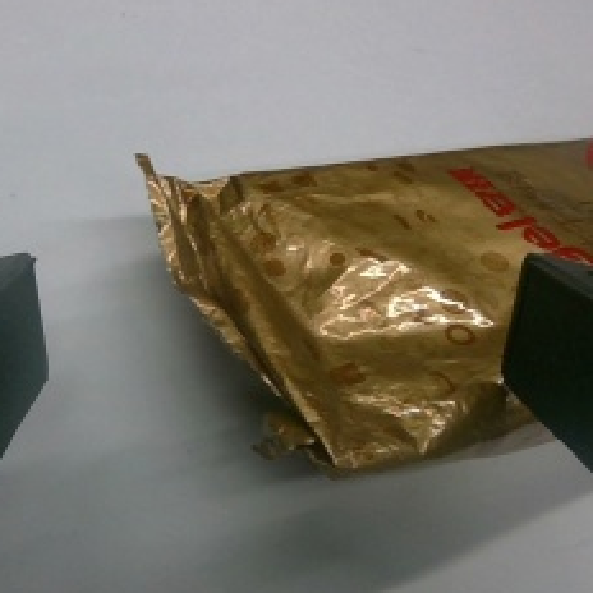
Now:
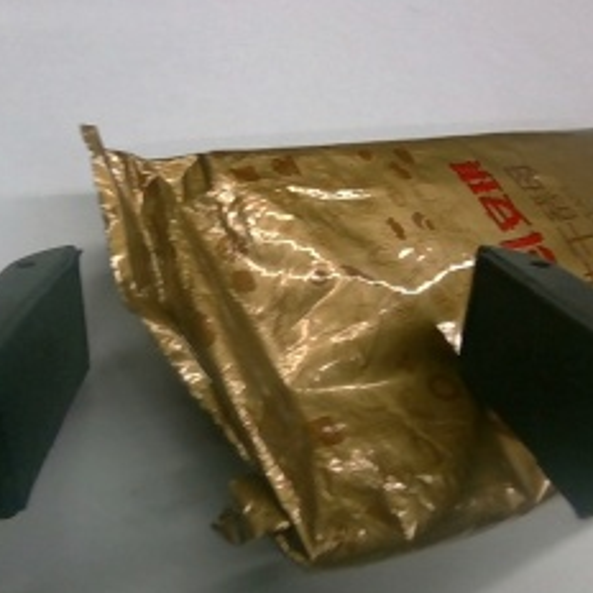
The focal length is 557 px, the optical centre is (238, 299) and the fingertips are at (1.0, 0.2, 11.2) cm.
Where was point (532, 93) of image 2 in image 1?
[535, 113]
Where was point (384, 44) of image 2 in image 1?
[393, 81]
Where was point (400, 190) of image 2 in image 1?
[403, 192]
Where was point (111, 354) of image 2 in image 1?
[163, 332]
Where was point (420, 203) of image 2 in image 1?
[422, 201]
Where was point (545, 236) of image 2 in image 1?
[539, 219]
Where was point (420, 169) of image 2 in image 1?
[421, 176]
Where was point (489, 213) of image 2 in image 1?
[485, 203]
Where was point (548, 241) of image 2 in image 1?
[542, 223]
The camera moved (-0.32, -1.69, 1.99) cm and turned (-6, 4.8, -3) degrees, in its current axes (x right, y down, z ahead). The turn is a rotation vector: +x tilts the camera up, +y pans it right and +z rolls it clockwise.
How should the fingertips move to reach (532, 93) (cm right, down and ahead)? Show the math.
Same point in image 1: (535, 113)
Lens distortion: small
With the camera's turn undone = (535, 113) rotated by (6, -4.8, 3) degrees = (498, 70)
Parallax in x = 498 - 532 = -34 px
Pixels from centre = 498 - 238 = 260 px
Depth = (focal length × move right - pixels from centre × move ahead) / parallax = (557 × (-0.32) - 260 × 1.99) / (-34) = (-178.24 - 517.4) / (-34) = -695.64 / (-34) = 20.5 cm
Right of the camera = (x - centre x) × depth / focal length = (532 - 238) × 20.5 / 557 = 10.8 cm
Down from the camera = (y - centre y) × depth / focal length = (93 - 299) × 20.5 / 557 = -7.6 cm
From the fingertips = (right, down, depth) - fingertips = (10.8, -7.6, 20.5) - (1.0, 0.2, 11.2) = (9.8, -7.8, 9.3) cm
Between the fingers? no
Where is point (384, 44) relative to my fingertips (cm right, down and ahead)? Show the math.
Same point in image 1: (393, 81)
Lens distortion: small
With the camera's turn undone = (393, 81) rotated by (6, -4.8, 3) degrees = (363, 24)
Parallax in x = 363 - 384 = -21 px
Pixels from centre = 363 - 238 = 125 px
Depth = (focal length × move right - pixels from centre × move ahead) / parallax = (557 × (-0.32) - 125 × 1.99) / (-21) = (-178.24 - 248.75) / (-21) = -426.99 / (-21) = 20.3 cm
Right of the camera = (x - centre x) × depth / focal length = (384 - 238) × 20.3 / 557 = 5.3 cm
Down from the camera = (y - centre y) × depth / focal length = (44 - 299) × 20.3 / 557 = -9.3 cm
From the fingertips = (right, down, depth) - fingertips = (5.3, -9.3, 20.3) - (1.0, 0.2, 11.2) = (4.3, -9.5, 9.1) cm
Between the fingers? no
